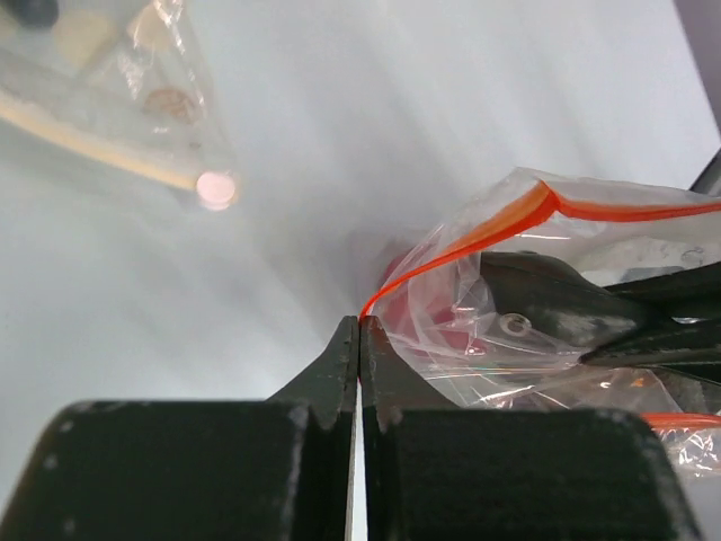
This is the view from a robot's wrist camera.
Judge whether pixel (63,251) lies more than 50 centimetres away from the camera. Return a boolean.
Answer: False
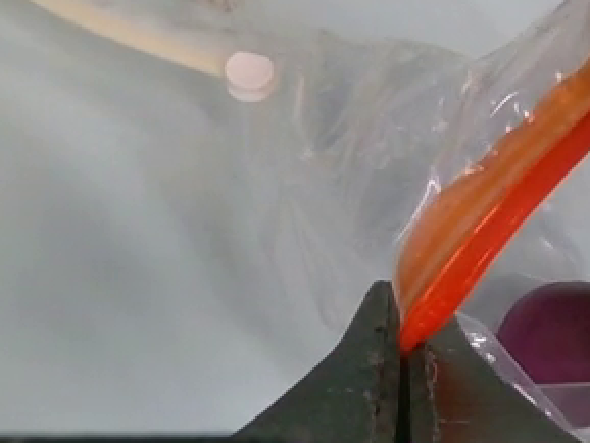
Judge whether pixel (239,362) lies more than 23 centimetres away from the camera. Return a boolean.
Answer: True
